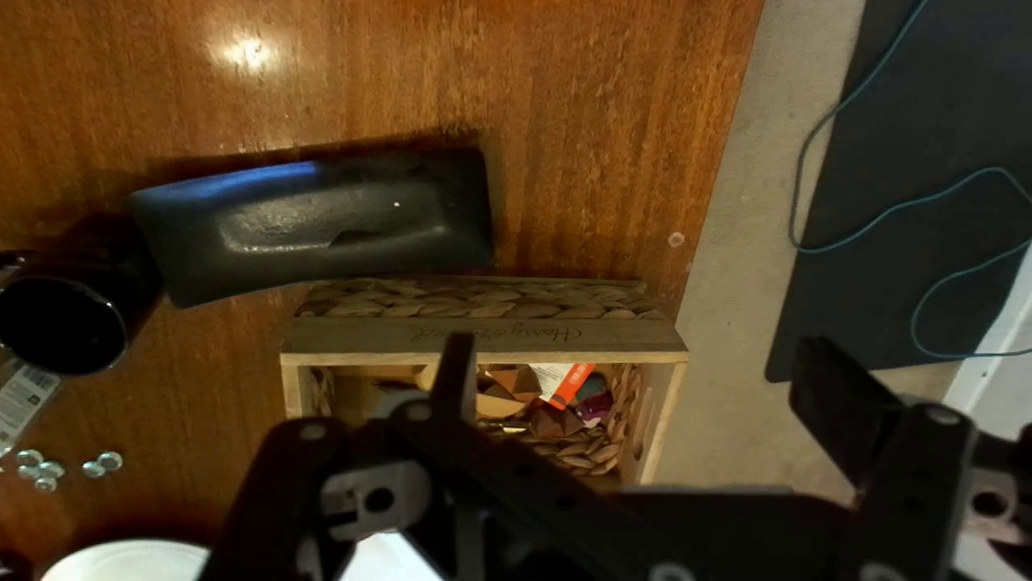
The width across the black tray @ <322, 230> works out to 0.096 m.
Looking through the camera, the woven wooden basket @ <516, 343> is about 0.437 m away.
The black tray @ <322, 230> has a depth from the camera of 0.468 m.
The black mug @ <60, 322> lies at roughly 0.420 m from the camera.
